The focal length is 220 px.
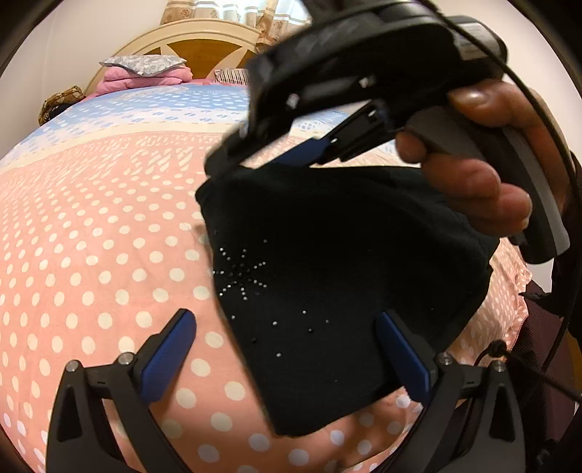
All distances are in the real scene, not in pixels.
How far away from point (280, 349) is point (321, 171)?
137 millimetres

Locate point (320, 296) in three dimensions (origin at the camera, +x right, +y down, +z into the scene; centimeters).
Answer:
(2.2, 2.8, 13.1)

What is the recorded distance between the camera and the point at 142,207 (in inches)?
6.68

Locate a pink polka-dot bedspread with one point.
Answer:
(91, 254)

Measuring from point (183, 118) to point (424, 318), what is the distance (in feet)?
1.681

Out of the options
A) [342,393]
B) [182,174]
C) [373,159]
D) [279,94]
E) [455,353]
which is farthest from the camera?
[373,159]

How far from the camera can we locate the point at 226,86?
37.67 inches

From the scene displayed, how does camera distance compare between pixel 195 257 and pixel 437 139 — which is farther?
pixel 195 257

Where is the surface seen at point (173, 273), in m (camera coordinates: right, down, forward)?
(-0.073, 0.016, 0.134)

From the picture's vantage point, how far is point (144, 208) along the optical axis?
169 millimetres

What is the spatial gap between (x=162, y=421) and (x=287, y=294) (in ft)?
0.332

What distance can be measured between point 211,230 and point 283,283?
6.3 centimetres

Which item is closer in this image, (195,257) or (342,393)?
(342,393)

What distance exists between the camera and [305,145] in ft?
0.535

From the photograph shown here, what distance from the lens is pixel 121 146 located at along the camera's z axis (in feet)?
0.810

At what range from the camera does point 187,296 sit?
0.412 ft

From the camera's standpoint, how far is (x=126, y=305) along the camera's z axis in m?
0.107

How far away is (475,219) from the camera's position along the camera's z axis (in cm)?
9.6
